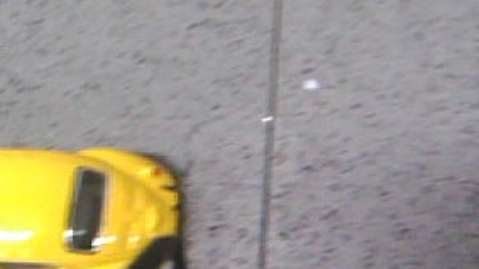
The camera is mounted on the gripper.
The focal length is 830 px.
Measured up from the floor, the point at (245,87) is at 0.0 inches.
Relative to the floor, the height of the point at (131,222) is 0.9 inches.
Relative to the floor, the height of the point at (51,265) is 1.1 inches.
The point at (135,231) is 0.8 inches above the floor.
